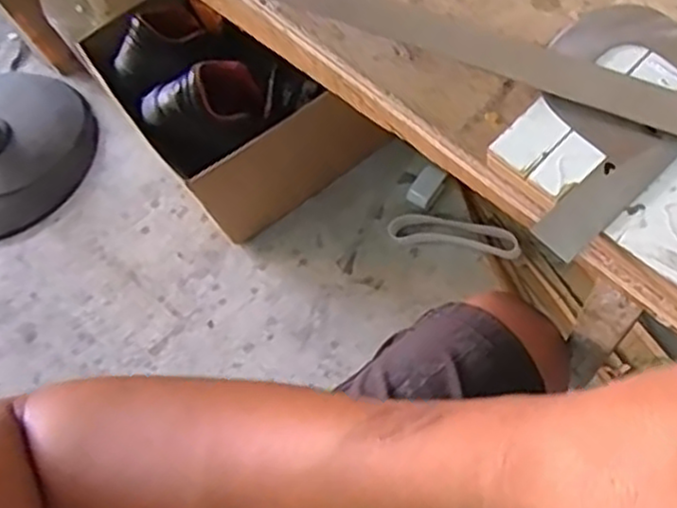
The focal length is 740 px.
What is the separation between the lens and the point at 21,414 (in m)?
0.34

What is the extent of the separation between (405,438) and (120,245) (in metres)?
1.12

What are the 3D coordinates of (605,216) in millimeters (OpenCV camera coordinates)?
(124, -17, 324)

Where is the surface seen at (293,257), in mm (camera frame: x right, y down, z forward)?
(-59, 3, 1194)

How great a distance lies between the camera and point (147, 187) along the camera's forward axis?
1.32 metres

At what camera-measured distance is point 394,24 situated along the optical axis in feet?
1.34

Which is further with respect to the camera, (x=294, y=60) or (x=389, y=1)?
(x=294, y=60)

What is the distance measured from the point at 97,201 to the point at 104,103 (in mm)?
194

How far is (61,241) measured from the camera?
1.33m

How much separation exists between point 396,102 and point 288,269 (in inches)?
31.60

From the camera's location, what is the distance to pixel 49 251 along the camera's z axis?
1.32m

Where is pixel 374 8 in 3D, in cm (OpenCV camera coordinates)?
(2.2, -13.9, 41.6)

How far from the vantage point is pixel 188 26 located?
1134 mm

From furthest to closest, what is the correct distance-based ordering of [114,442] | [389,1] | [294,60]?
1. [294,60]
2. [389,1]
3. [114,442]

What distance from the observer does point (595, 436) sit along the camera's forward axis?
203 mm

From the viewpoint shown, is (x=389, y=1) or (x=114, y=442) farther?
(x=389, y=1)

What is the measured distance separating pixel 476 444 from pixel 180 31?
3.344 ft

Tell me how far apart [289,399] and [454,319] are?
28.1 centimetres

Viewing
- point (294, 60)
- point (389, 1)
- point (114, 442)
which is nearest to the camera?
point (114, 442)

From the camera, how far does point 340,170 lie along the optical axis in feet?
3.96

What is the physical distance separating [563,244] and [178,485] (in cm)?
18.3

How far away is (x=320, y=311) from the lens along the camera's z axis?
1.16m
